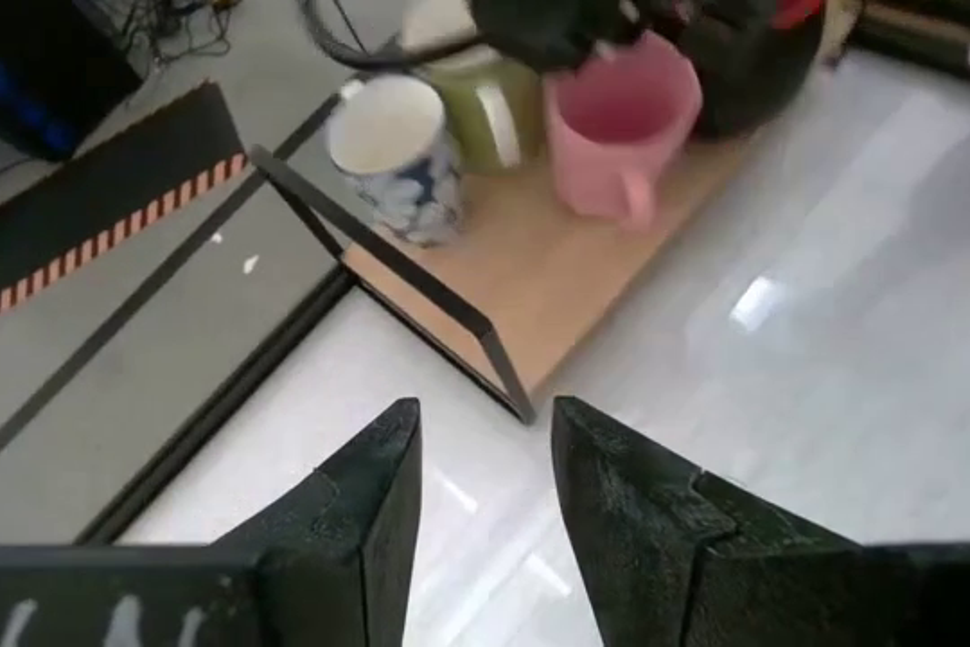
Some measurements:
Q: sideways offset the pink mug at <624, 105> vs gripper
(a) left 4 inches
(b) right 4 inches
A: (b) right 4 inches
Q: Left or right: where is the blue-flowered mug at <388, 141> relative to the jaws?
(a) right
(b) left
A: (b) left
